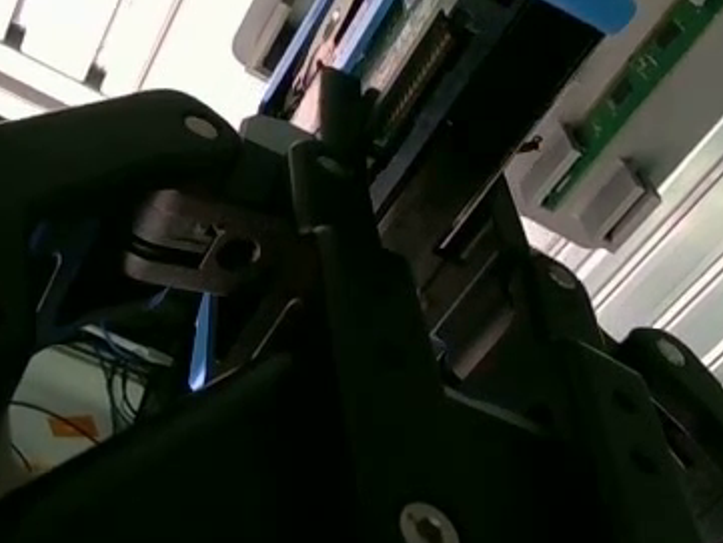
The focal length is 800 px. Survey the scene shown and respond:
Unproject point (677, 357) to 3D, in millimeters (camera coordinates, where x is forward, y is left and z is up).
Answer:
(122, -48, -13)

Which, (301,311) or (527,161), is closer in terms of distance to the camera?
(301,311)

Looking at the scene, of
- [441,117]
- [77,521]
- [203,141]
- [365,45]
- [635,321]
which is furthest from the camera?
[635,321]

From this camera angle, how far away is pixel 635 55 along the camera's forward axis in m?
0.339

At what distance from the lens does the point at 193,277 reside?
11.0 centimetres

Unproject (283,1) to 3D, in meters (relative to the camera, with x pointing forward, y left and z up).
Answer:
(0.325, 0.033, 0.114)

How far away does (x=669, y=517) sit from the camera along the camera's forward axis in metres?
0.083

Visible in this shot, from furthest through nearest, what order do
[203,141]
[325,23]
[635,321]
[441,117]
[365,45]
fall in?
[635,321]
[325,23]
[365,45]
[441,117]
[203,141]

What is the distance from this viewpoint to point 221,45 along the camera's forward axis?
1.150 feet

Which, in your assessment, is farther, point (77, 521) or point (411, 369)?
point (411, 369)

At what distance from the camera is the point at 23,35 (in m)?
0.352

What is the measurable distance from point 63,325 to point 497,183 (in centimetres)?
8.0

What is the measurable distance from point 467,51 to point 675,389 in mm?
61

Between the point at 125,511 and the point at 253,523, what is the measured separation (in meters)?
0.011

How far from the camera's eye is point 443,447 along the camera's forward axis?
0.257ft

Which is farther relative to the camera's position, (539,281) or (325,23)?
(325,23)

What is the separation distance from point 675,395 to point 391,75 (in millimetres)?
70

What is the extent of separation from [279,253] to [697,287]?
0.361m

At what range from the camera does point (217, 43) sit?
350 mm

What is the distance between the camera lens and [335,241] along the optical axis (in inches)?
3.85

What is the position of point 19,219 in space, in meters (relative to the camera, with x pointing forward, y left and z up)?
(0.081, 0.036, 0.005)

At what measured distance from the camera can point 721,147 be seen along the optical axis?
373 mm

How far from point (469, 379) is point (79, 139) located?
66mm
